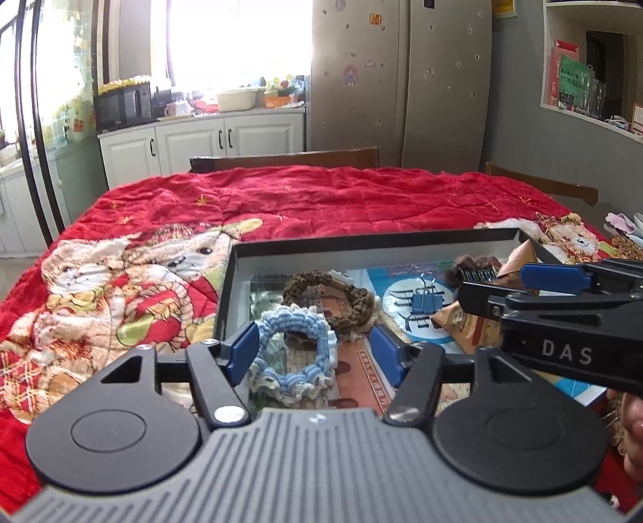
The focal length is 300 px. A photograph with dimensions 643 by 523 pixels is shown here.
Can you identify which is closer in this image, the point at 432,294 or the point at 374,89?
the point at 432,294

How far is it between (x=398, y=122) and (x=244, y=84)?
115.2 centimetres

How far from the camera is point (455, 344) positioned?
20.1 centimetres

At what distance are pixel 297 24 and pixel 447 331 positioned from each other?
217.7 cm

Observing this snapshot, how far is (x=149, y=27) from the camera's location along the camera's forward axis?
141.3cm

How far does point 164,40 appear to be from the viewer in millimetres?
1546

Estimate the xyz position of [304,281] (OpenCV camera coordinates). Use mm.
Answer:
(-10, 20, 230)

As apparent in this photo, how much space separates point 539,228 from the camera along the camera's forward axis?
377mm

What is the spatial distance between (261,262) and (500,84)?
5.307 feet

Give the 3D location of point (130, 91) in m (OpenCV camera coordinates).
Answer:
(-1.149, -1.002, 1.364)

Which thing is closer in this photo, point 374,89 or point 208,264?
point 208,264

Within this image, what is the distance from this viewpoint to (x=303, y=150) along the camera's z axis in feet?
5.45

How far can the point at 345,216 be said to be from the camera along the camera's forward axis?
0.40 m

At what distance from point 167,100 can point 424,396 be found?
84.01 inches

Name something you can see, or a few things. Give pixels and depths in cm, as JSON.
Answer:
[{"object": "shallow black tray", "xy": [362, 238], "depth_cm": 27.3}, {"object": "light blue scrunchie", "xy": [293, 350], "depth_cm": 19.9}, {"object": "brown scrunchie", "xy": [326, 298], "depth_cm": 23.0}, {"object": "blue binder clip", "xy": [426, 300], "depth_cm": 24.1}, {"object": "red quilt", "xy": [322, 201], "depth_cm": 42.8}]

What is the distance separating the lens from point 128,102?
1.40 meters

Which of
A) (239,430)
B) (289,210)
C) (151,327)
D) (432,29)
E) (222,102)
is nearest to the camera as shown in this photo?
(239,430)

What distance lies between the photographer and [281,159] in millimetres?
698
